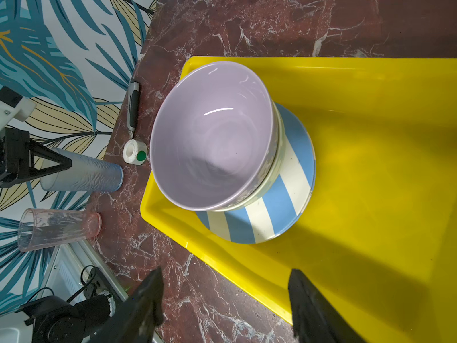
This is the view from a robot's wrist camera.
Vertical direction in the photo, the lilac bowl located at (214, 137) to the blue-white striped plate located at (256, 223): down.
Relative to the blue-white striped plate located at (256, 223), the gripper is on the left.
